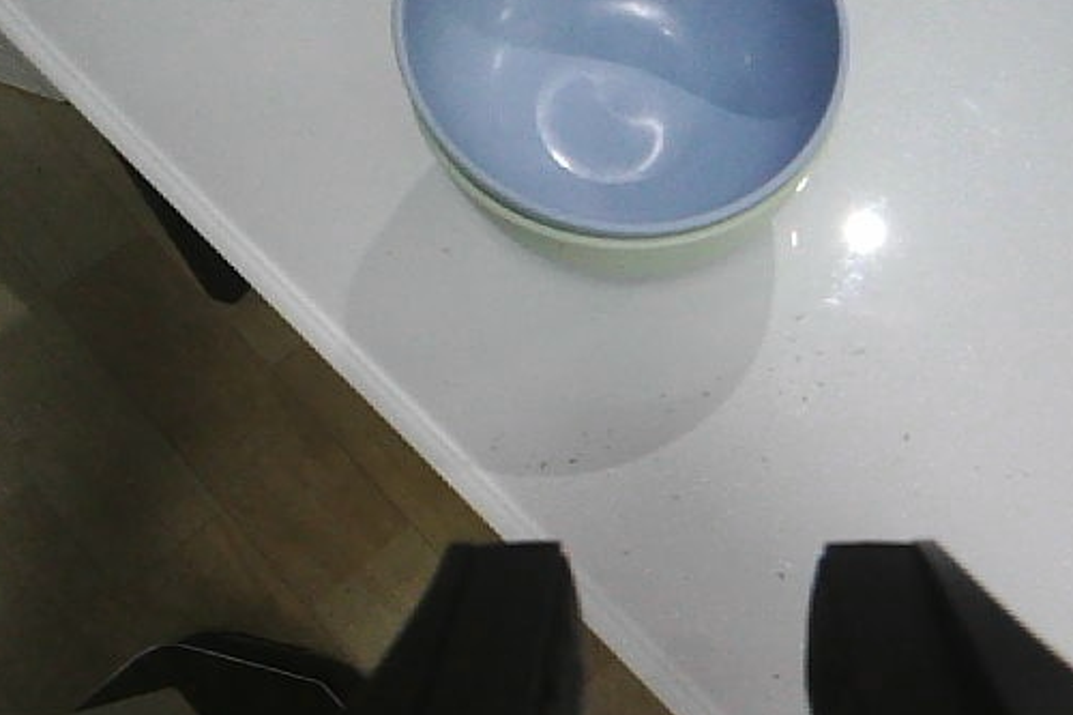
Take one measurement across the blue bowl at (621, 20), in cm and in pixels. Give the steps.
Physical span ≈ 13.6 cm
Edge pixels: (395, 42), (842, 42)
Span in pixels = 842 − 395 = 447 px
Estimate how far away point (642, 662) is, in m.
0.31
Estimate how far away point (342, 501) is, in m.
1.15
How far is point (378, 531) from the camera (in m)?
1.14
